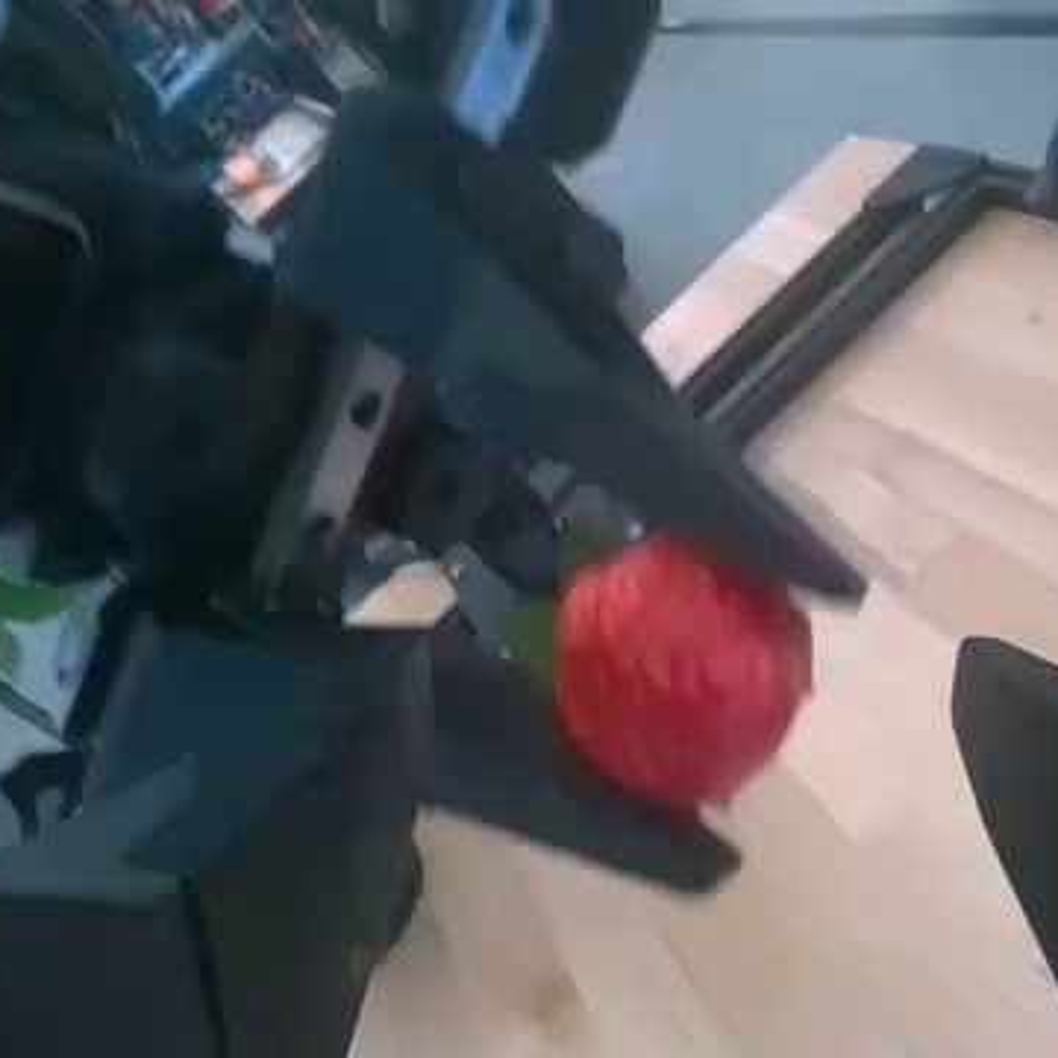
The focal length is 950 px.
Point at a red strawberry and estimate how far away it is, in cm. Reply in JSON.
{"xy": [686, 636], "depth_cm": 10.2}
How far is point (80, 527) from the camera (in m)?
0.14
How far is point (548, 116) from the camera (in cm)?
16.9
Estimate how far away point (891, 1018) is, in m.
0.36
